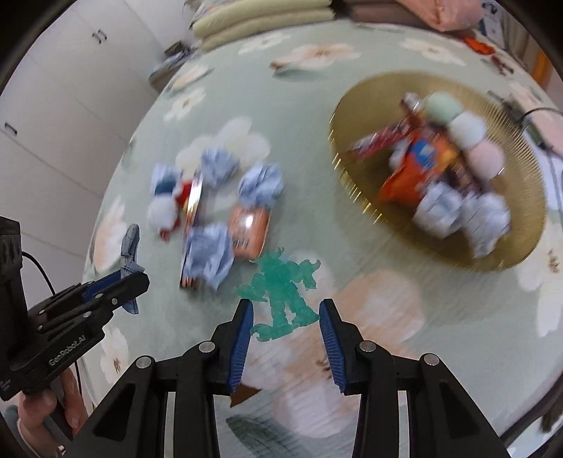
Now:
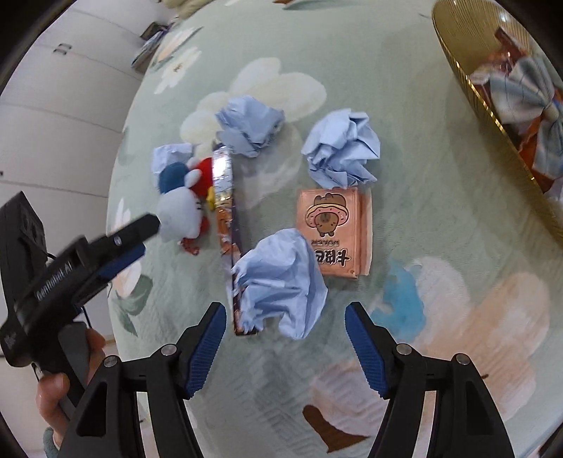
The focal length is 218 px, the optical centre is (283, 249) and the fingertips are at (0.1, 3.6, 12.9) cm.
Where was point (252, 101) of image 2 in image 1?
[222, 151]
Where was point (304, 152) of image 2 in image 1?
[238, 185]
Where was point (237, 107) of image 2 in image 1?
[211, 153]
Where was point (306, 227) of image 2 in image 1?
[232, 227]
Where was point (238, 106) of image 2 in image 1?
[212, 153]
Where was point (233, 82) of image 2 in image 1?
[219, 131]
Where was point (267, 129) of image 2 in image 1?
[226, 171]
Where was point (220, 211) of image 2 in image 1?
[188, 215]
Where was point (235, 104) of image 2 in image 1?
[211, 151]
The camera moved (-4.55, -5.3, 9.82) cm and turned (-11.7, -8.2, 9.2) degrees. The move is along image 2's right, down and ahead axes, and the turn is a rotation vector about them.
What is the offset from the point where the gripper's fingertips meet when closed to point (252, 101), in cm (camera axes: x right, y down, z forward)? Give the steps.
Match in image 1: (222, 151)
Lens distortion: too large to triangulate
Estimated depth ≈ 14.2 cm
Right of the camera ≈ -2.5 cm
Down from the camera ≈ -11.7 cm
Offset = (right, down, depth) - fingertips = (-2.5, -11.7, 14.2) - (0.1, 3.6, 12.9) = (-2.6, -15.3, 1.3) cm
Between the fingers? no
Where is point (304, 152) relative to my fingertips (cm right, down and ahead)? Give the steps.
Match in image 1: (238, 185)
Lens distortion: too large to triangulate
Estimated depth ≈ 12.1 cm
Right of the camera ≈ 1.2 cm
Down from the camera ≈ -5.9 cm
Offset = (right, down, depth) - fingertips = (1.2, -5.9, 12.1) - (0.1, 3.6, 12.9) = (1.1, -9.5, -0.8) cm
Between the fingers? no
